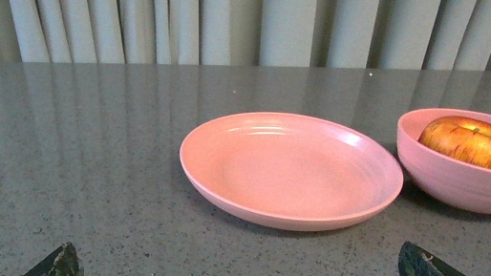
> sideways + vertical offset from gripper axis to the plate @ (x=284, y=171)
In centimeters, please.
right by 7.5 cm; down by 11.7 cm
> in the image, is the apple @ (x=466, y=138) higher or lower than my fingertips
higher
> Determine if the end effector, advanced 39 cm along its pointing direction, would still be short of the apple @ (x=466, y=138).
no
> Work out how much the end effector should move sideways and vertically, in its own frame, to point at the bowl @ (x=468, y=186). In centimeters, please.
right by 19.7 cm; down by 8.6 cm
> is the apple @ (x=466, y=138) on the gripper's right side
yes
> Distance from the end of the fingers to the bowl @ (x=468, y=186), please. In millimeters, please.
about 270 mm
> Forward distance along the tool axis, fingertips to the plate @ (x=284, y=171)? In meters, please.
about 0.238 m
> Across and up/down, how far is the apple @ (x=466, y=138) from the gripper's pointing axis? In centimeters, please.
right by 20.8 cm; down by 6.2 cm
